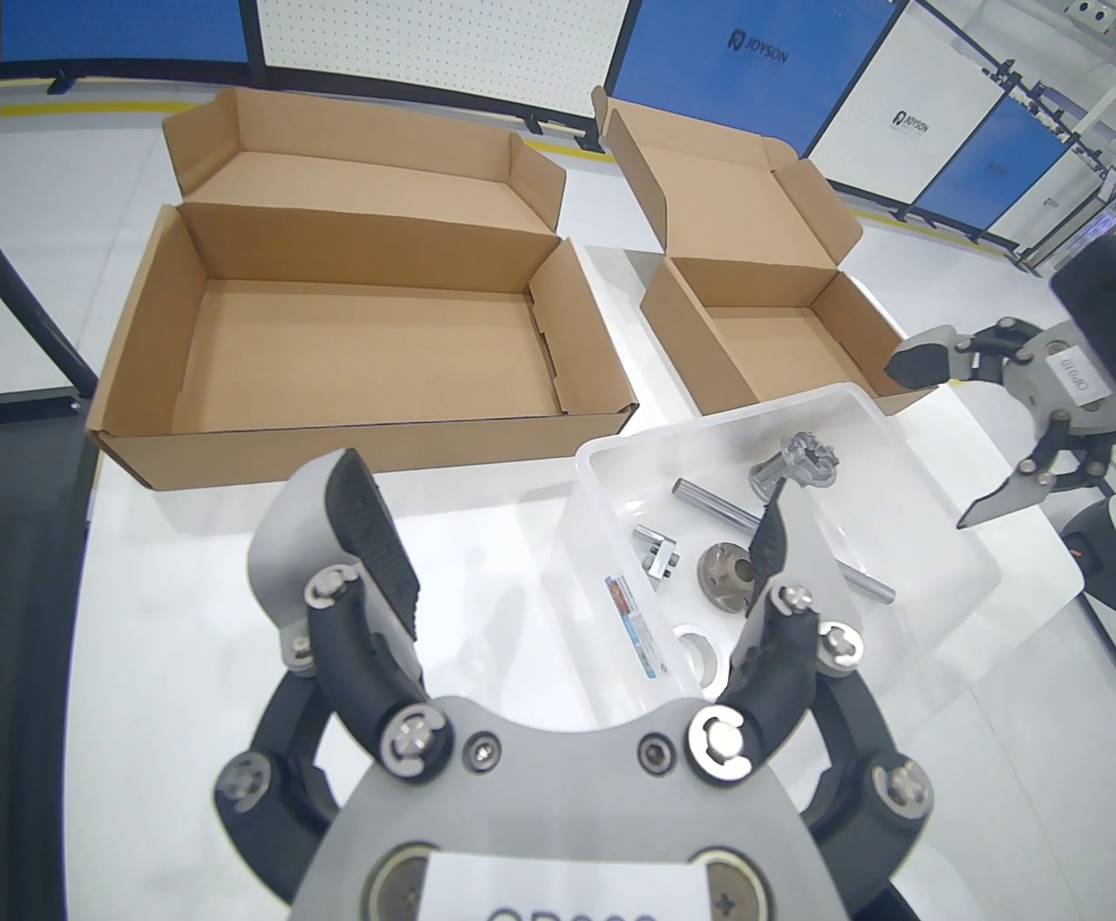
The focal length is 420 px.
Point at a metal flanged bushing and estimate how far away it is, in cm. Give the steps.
Location: (726, 574)
Edges: (726, 542), (726, 610)
Apparent size = 610 - 542 = 68 px
True size ~ 5.2 cm
Distance = focal length * true size / apparent size = 420 * 5.2 / 68 = 32.1 cm
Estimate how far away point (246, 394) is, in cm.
30.9
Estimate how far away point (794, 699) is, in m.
0.07
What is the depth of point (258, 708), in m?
0.21
